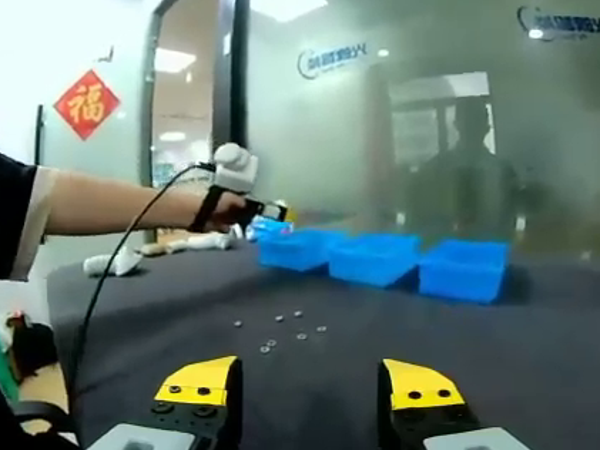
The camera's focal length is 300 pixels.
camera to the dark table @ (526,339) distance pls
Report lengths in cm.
Roughly 22.5 cm
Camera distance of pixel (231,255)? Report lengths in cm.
Roughly 71.0 cm
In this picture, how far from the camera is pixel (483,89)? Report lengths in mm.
Roughly 522 mm
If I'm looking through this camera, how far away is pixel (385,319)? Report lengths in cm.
Roughly 32.9 cm
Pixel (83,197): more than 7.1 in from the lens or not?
Yes
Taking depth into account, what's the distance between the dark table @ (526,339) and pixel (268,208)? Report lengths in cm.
Roughly 42.9 cm
